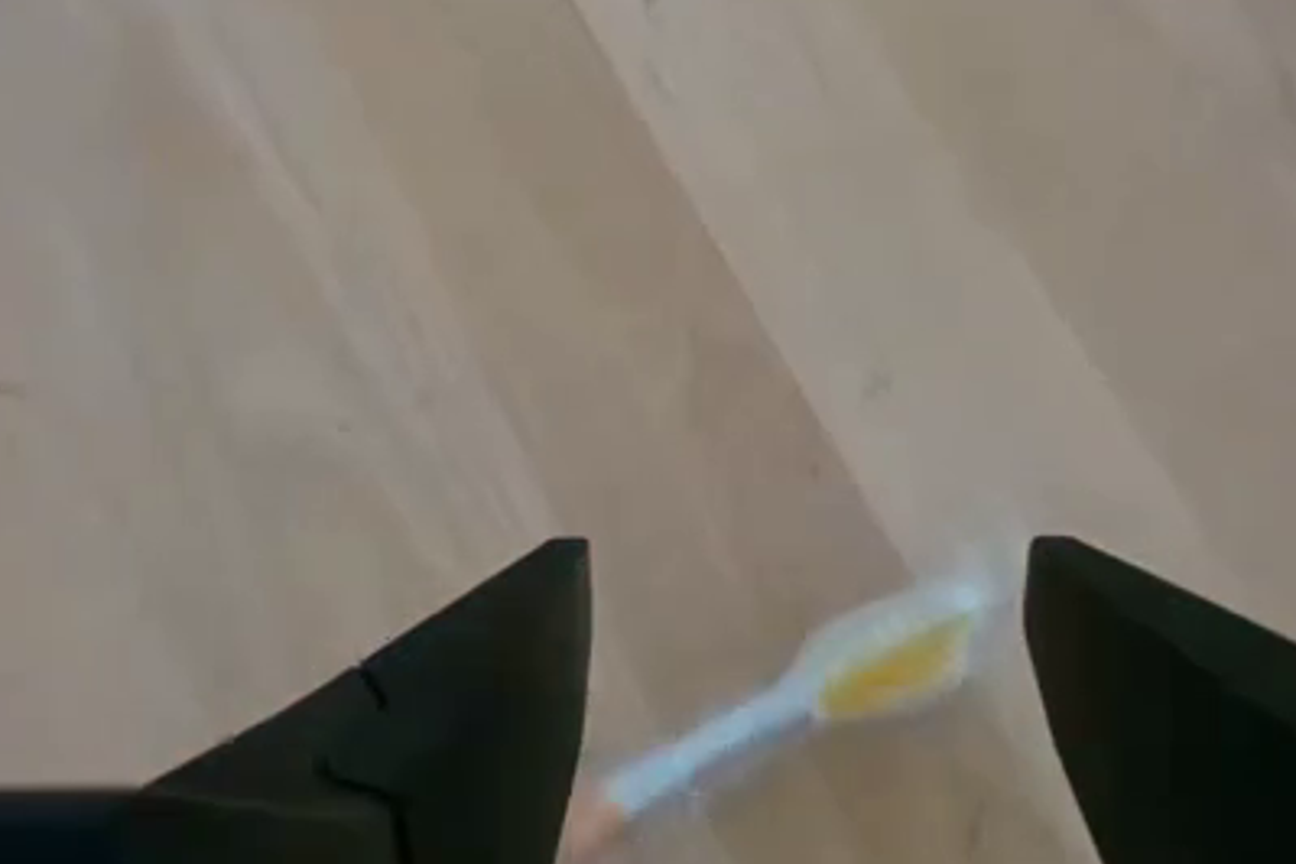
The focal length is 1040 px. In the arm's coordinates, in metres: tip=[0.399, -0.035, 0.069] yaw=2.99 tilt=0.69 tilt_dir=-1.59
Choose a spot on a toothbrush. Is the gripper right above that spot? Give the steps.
Toothbrush: pixel (885, 657)
Spot straight below the gripper: (815, 634)
Offset right in the picture ≈ 0.012 m
Offset up in the picture ≈ -0.003 m
Picture right, in the arm's axes = (cos(yaw), sin(yaw)) = (cos(2.99), sin(2.99)) = (-0.989, 0.151)
Picture up, in the arm's axes = (-sin(yaw), cos(yaw)) = (-0.151, -0.989)
Move = offset right × picture right + offset up × picture up = 0.012 × (-0.989, 0.151) + (-0.003) × (-0.151, -0.989) = (-0.011, 0.005) m
New position = tip + move = (0.399, -0.035) + (-0.011, 0.005) = (0.388, -0.030) m
Length of the move = √((-0.011)² + 0.005²) = 0.012 m
Lined up (within 0.02 m)? 0.012 < 0.02, so yes
